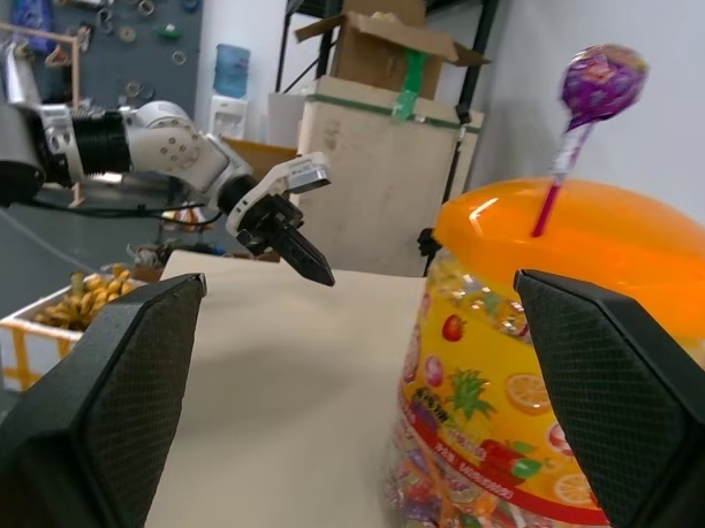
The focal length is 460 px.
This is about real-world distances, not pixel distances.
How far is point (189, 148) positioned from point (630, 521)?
0.42 metres

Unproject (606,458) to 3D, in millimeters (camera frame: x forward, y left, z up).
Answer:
(73, -41, -31)

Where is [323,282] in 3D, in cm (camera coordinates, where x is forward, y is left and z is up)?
(45.7, 2.9, -1.8)

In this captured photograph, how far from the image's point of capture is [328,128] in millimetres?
1051

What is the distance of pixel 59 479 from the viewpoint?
57 mm

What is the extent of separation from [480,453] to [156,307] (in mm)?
185

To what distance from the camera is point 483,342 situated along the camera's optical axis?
203mm

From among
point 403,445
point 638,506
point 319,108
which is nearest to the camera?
point 638,506

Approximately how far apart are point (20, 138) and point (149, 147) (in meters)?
0.09

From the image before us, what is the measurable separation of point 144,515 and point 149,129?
14.95 inches

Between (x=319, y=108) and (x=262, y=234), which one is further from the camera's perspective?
(x=319, y=108)

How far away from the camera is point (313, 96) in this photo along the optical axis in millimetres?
1025

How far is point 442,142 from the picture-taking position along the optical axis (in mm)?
1152

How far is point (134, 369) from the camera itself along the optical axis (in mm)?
68

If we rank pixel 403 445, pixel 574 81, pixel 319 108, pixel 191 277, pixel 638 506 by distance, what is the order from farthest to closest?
1. pixel 319 108
2. pixel 403 445
3. pixel 574 81
4. pixel 191 277
5. pixel 638 506

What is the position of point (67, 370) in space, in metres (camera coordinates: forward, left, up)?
(0.063, 0.040, -0.015)

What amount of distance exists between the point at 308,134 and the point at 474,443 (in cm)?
95.4

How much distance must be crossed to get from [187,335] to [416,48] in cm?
106.6

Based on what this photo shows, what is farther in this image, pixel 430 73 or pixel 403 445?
pixel 430 73

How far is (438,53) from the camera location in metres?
1.03

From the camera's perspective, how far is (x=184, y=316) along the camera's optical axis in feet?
0.30

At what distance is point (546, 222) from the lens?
193mm

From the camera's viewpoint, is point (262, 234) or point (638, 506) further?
point (262, 234)
